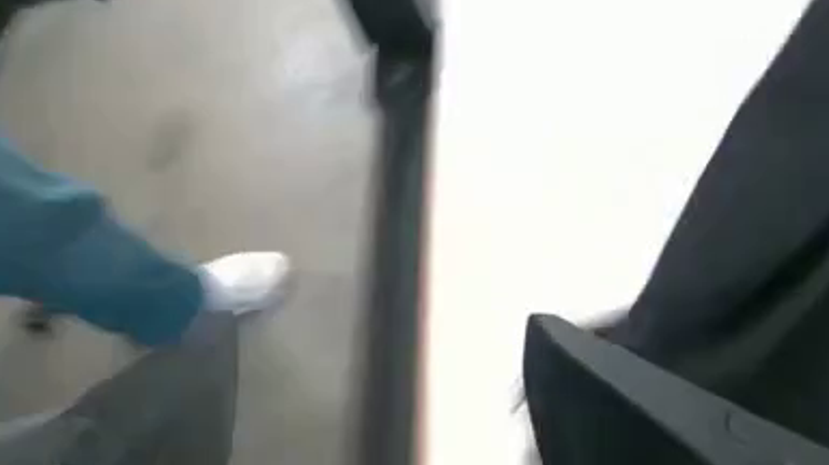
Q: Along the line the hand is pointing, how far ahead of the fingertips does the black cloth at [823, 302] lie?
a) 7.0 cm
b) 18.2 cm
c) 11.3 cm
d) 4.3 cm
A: d
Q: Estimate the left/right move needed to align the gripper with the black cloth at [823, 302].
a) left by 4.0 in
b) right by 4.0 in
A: b
